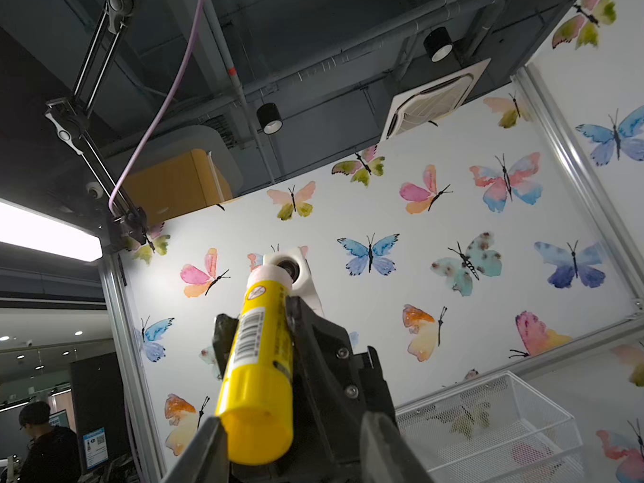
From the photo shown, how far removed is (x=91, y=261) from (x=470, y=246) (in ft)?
2.611

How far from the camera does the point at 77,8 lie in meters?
1.574

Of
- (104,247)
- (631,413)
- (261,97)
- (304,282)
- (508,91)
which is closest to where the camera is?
(304,282)

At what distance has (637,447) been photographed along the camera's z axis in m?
0.659

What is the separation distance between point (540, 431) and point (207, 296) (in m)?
0.665

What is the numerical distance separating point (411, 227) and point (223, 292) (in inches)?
17.80

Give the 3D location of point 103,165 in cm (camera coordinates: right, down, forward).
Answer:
(-40.7, -13.2, 55.4)

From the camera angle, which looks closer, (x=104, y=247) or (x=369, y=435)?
(x=369, y=435)

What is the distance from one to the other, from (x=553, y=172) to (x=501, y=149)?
0.372ft

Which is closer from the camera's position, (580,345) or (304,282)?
(304,282)

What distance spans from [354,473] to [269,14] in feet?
9.776

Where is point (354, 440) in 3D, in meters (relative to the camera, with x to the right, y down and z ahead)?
(0.014, 0.084, 0.143)

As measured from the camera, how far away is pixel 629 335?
678 mm

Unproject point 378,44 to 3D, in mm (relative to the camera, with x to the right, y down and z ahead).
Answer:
(380, -1307, 2392)

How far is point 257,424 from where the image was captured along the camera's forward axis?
0.298 feet

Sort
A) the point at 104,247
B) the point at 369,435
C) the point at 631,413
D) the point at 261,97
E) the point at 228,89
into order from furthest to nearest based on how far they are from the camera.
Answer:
the point at 261,97, the point at 228,89, the point at 631,413, the point at 104,247, the point at 369,435

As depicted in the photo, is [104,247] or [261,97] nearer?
[104,247]

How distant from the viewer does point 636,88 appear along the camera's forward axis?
0.605 metres

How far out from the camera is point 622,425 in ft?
2.188

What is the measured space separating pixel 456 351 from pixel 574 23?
62.0 centimetres

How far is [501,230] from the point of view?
746 mm

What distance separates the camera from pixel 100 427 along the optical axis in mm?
656

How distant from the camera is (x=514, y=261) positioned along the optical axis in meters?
0.732
